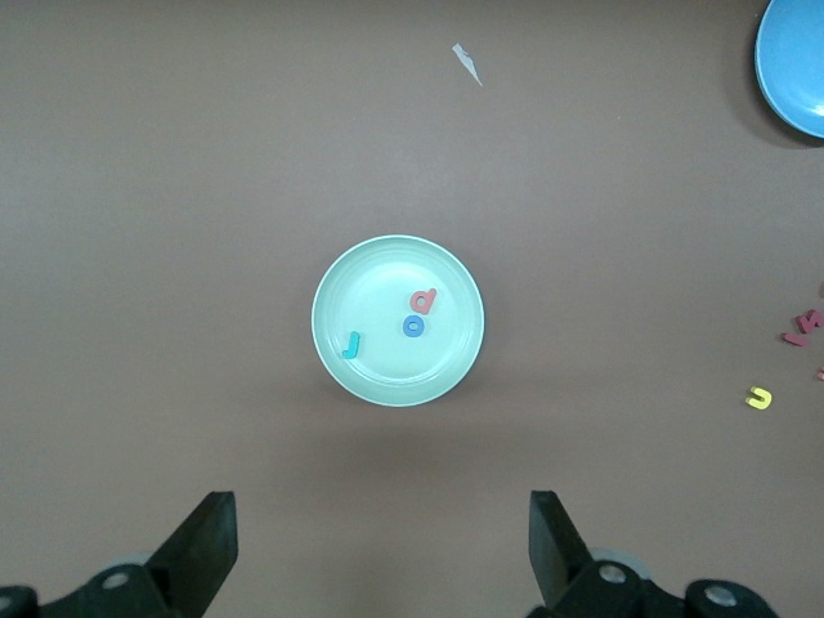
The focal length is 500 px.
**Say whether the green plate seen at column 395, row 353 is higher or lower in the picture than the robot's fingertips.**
Higher

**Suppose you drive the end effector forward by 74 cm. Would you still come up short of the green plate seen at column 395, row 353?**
No

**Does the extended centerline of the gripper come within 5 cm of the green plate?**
Yes

